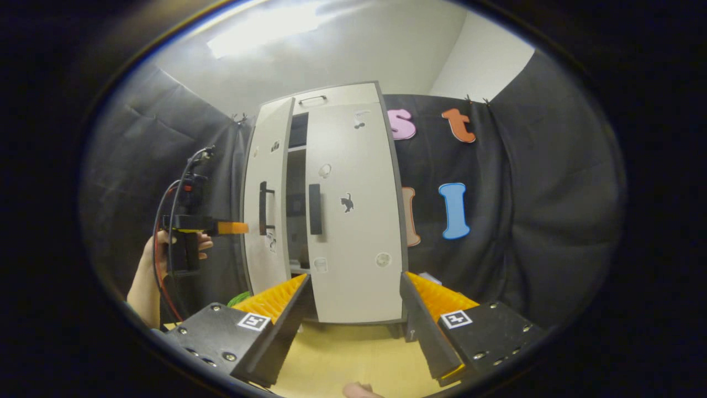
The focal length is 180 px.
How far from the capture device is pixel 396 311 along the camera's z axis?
42.4cm

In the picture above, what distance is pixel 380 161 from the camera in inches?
19.98

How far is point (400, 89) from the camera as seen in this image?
74.36 inches

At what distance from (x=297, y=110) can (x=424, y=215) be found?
30.73 inches

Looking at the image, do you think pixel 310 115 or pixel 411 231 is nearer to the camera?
pixel 310 115

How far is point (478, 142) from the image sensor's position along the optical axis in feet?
2.656

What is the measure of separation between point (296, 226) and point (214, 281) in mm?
595

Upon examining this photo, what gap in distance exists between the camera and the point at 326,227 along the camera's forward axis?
50.4 centimetres

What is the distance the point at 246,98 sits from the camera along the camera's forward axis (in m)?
1.466

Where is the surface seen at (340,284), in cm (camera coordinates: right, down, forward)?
(-4.0, 26.9, 46.8)

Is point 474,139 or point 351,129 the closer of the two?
point 351,129

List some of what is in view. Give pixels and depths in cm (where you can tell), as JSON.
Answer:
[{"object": "wooden desk", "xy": [353, 359]}, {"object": "shoe cabinet", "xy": [337, 105], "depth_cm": 56.4}]

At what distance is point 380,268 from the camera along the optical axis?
0.464 m

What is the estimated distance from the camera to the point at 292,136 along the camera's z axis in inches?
29.21

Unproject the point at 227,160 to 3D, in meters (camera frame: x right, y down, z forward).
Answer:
(-0.690, -0.267, 0.761)

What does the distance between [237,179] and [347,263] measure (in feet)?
2.328

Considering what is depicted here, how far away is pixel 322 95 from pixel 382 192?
51.3cm
